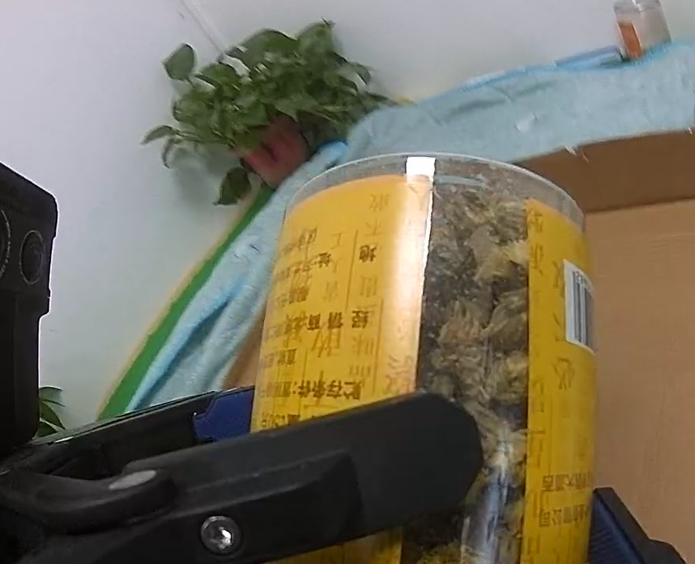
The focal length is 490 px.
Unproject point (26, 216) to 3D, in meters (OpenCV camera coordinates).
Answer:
(-0.102, -0.024, 0.128)

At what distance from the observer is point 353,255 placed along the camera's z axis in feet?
0.313

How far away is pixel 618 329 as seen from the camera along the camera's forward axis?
0.295 metres

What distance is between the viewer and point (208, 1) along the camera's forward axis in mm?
944

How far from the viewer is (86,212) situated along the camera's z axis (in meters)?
0.815

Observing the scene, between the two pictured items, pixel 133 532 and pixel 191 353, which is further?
pixel 191 353

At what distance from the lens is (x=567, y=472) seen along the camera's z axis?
8.0 centimetres

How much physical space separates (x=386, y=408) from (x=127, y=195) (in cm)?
94.8

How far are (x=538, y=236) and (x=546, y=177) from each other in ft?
1.122

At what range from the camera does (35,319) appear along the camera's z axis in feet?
0.429

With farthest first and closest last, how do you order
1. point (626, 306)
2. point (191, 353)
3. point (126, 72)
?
point (126, 72) → point (191, 353) → point (626, 306)

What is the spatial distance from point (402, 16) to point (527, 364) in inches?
36.50

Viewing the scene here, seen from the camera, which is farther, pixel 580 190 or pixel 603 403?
pixel 580 190

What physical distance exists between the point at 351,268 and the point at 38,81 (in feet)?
3.118

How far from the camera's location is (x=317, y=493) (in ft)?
0.192

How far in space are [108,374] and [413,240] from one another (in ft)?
2.911

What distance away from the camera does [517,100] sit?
27.83 inches

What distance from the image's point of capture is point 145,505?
0.174ft

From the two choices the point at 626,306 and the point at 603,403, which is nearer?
the point at 603,403

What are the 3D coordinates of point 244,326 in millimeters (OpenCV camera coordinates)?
(-135, 56, 625)

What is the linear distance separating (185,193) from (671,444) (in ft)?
3.208

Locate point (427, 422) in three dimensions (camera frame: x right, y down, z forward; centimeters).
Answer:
(1.2, 2.1, 6.8)

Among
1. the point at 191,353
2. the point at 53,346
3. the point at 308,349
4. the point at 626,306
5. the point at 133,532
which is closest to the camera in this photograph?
the point at 133,532
